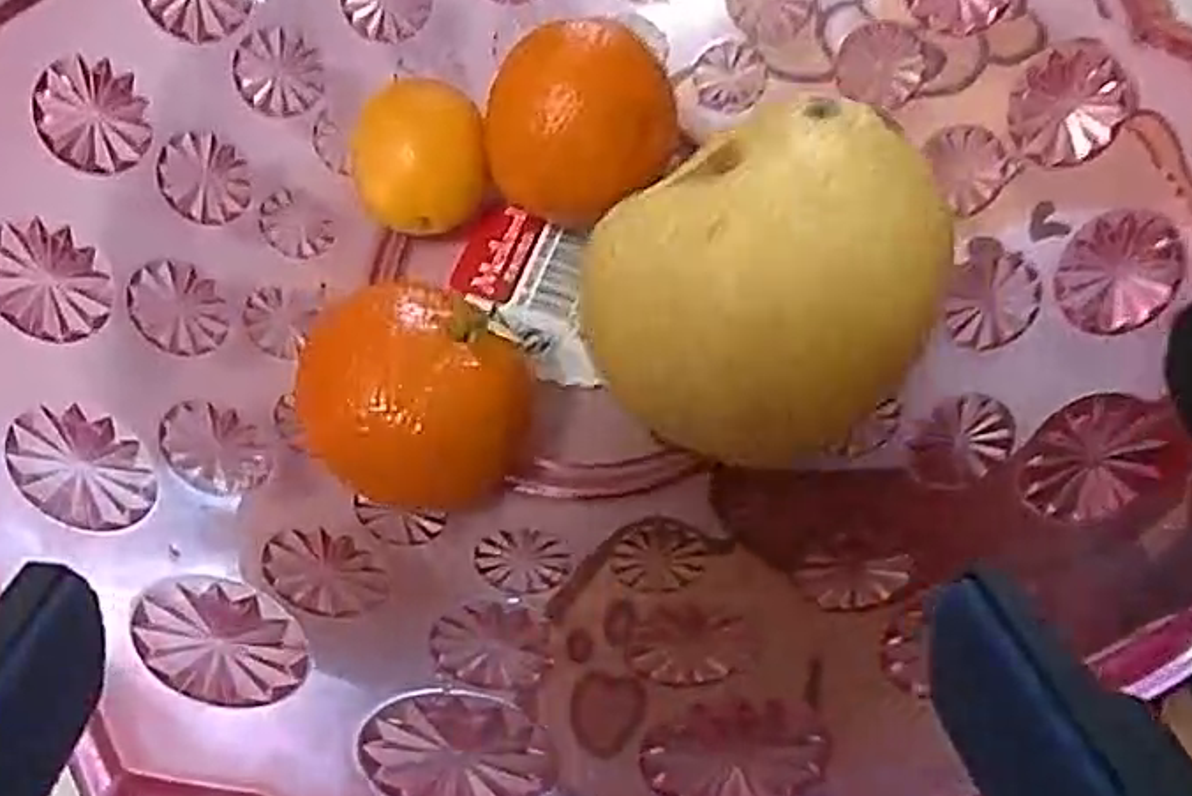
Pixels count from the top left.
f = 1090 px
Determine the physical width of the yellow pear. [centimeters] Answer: 6.8
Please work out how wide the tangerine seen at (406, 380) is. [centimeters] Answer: 4.3
